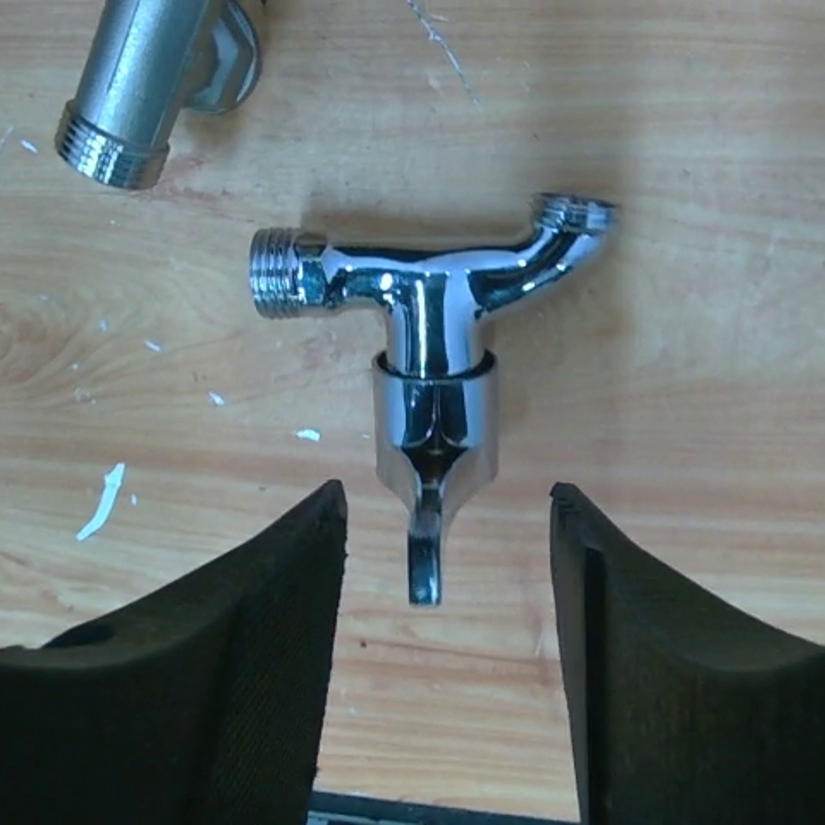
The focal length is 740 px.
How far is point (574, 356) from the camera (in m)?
0.178
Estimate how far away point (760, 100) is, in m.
0.151
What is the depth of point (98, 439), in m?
0.207
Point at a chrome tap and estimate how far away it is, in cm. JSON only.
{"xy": [435, 325], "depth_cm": 15.6}
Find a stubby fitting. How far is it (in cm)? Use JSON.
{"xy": [143, 86], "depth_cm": 13.8}
